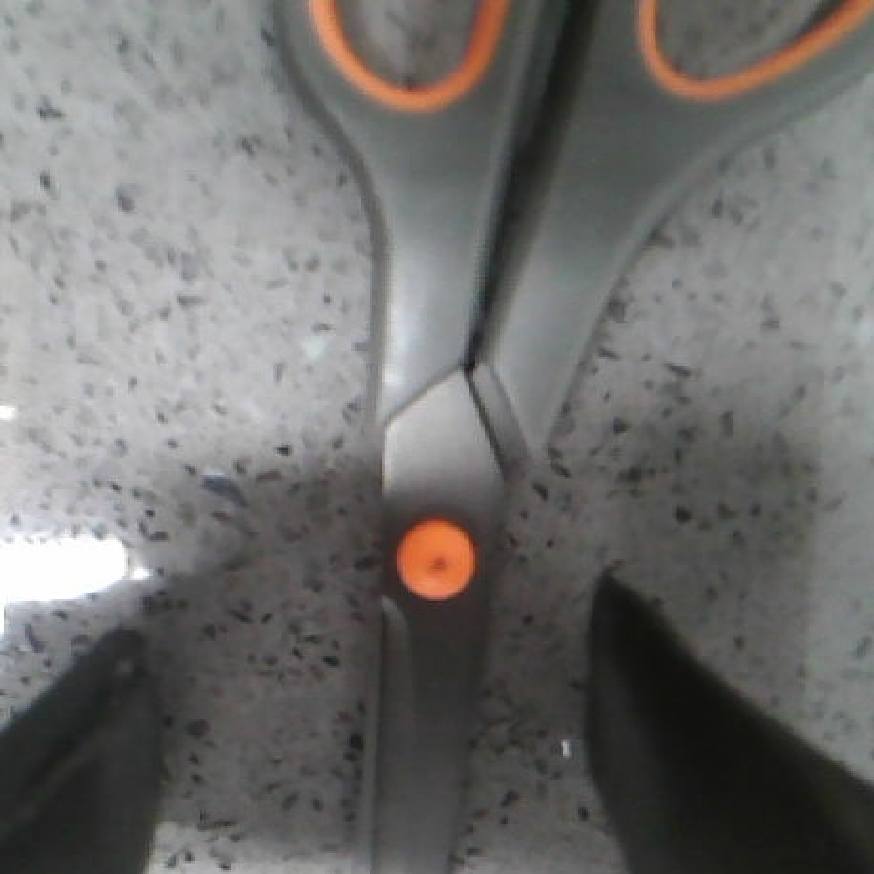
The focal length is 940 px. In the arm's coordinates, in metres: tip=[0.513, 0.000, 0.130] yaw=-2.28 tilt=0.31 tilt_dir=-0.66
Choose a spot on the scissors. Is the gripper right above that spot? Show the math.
Scissors: pixel (577, 84)
Where the gripper would land: (384, 679)
Gap right in the picture ≈ 0.025 m
Gap up in the picture ≈ 0.073 m
Picture right, in the arm's axes = (cos(yaw), sin(yaw)) = (cos(-2.28), sin(-2.28)) = (-0.651, -0.759)
Picture up, in the arm's axes = (-sin(yaw), cos(yaw)) = (0.759, -0.651)
Move = gap right * picture right + gap up * picture up = 0.025 * (-0.651, -0.759) + 0.073 * (0.759, -0.651) = (0.039, -0.066) m
New position = tip + move = (0.513, 0.000) + (0.039, -0.066) = (0.552, -0.066) m
Distance to move = sqrt(0.039^2 + (-0.066)^2) = 0.077 m
Lined up (within 0.02 m)? 0.077 >= 0.02, so no
